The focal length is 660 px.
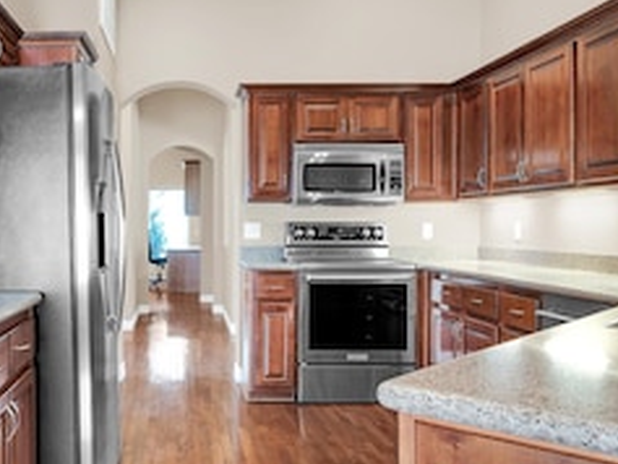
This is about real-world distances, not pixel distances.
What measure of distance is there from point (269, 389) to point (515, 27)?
3.14 metres

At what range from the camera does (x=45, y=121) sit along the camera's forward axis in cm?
238

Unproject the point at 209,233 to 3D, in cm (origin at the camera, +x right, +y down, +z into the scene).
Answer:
(-162, 2, 1009)

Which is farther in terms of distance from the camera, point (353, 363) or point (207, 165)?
point (207, 165)

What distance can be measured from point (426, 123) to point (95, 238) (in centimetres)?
316

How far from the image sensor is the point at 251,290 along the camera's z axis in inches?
179

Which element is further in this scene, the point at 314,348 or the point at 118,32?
the point at 118,32

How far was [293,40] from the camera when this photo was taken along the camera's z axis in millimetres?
5481

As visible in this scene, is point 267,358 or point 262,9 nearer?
point 267,358

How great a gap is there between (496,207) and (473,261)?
0.45 metres

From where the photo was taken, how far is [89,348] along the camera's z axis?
2466 mm

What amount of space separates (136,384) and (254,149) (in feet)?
6.50

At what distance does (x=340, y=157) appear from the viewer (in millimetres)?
4891

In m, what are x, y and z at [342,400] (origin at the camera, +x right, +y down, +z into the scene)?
(0.17, 1.14, 4.60)

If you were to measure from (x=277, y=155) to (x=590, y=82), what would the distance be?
208 centimetres

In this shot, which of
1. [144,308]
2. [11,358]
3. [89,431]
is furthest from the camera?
[144,308]

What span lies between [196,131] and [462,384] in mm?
8070

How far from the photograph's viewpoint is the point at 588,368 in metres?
1.22

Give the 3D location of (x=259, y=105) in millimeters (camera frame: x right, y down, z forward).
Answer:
(-413, -931, 4857)

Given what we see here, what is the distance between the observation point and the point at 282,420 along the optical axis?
417cm

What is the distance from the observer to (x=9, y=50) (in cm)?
306

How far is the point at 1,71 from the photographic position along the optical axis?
92.8 inches

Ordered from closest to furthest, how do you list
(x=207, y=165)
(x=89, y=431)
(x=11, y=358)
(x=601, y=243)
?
(x=11, y=358) < (x=89, y=431) < (x=601, y=243) < (x=207, y=165)
